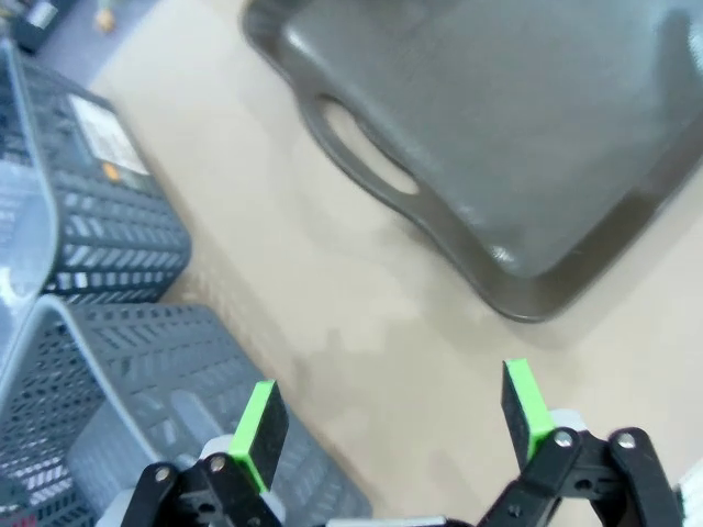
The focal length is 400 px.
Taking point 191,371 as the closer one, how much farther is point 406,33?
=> 33 millimeters.
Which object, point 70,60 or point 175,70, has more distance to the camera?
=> Point 70,60.
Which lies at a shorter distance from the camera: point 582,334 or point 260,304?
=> Point 582,334.
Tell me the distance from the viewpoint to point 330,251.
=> 247 millimeters.
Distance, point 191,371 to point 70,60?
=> 2276 millimeters.
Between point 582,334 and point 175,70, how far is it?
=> 356 millimeters.
